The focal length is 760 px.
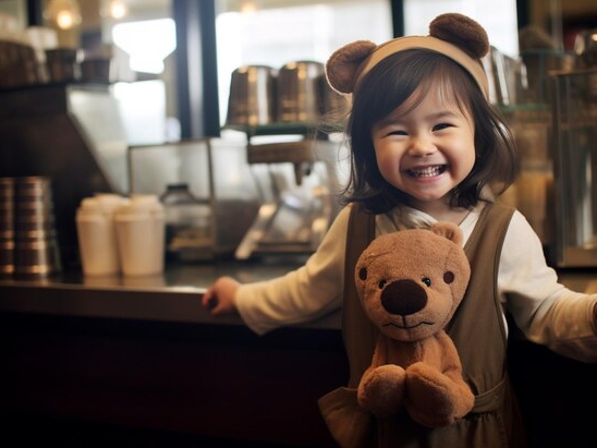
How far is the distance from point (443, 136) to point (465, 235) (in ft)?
0.48

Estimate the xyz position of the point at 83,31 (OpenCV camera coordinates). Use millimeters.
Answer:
(-886, -794, 3147)

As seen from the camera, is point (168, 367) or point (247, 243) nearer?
point (168, 367)

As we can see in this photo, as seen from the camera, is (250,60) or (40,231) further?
(250,60)

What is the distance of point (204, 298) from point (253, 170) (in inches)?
29.0

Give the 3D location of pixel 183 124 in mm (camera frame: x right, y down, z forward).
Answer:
(-380, -328, 2526)

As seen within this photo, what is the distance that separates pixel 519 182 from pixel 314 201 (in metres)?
0.54

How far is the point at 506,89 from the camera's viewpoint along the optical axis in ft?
4.95

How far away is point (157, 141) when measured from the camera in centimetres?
240

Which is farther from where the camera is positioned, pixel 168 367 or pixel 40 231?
pixel 40 231

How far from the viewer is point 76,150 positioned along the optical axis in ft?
7.08

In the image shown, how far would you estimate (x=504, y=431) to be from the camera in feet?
3.41

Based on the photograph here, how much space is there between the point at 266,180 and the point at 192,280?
53 cm

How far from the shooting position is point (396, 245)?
977mm

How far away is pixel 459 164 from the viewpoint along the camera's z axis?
3.35 ft

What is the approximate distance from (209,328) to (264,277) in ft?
0.55

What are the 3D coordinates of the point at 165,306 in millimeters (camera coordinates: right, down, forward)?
(-258, 160, 1474)

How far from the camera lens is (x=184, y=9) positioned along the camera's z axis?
2447mm

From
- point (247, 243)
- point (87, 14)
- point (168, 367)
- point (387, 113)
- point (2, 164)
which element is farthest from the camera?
point (87, 14)

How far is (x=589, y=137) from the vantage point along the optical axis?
1.48 meters

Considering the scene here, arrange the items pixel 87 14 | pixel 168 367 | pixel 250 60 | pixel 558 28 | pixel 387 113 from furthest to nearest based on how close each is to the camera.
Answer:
pixel 250 60, pixel 558 28, pixel 87 14, pixel 168 367, pixel 387 113

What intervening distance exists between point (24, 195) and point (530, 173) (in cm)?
122

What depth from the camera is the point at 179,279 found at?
65.1 inches
